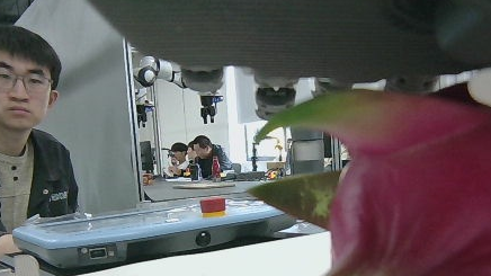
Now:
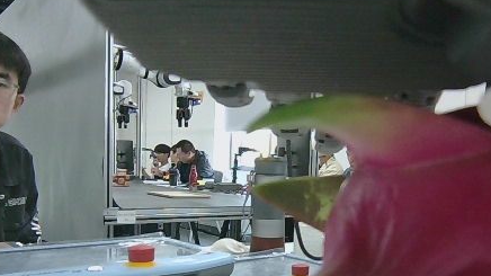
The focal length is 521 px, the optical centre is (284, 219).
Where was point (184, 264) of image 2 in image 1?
[252, 212]
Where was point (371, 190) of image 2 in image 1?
moved
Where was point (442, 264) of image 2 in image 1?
moved
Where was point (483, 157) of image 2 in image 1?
moved
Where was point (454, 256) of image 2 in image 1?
moved
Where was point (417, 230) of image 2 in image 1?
moved
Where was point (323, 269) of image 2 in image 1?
moved
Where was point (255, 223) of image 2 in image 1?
hidden
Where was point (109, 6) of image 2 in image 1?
on the gripper
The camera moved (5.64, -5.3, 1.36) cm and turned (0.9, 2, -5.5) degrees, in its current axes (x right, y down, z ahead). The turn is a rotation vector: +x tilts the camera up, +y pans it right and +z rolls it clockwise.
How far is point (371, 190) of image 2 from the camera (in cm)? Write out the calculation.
Same point in image 1: it moved, so can't triangulate
Depth by eye: about 10.4 cm
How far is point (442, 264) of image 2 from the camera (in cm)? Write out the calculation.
Same point in image 1: it moved, so can't triangulate
Depth by eye: about 9.6 cm
